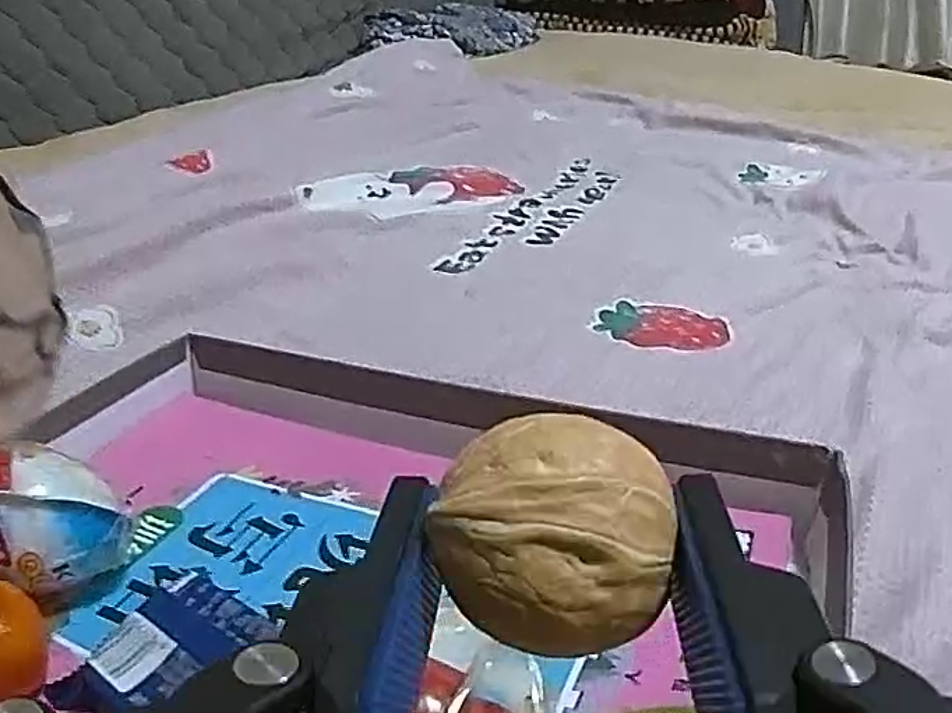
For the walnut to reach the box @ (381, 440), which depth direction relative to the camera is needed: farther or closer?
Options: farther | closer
farther
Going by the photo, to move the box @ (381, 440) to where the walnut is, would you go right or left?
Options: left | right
right
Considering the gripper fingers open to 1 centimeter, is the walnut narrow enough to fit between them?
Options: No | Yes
No
